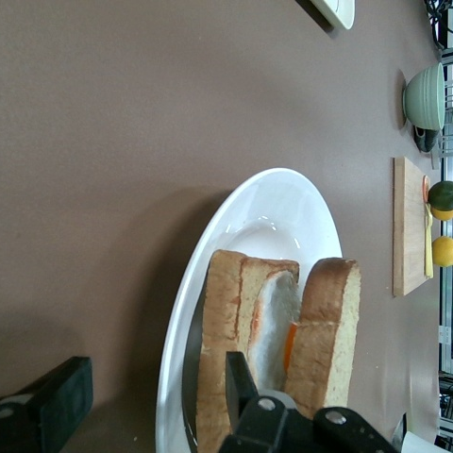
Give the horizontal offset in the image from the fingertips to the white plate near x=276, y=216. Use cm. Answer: 7.2 centimetres to the right
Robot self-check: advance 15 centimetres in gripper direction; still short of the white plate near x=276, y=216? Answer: No
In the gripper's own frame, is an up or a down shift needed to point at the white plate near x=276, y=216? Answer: Up
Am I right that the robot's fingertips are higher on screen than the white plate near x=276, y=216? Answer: No
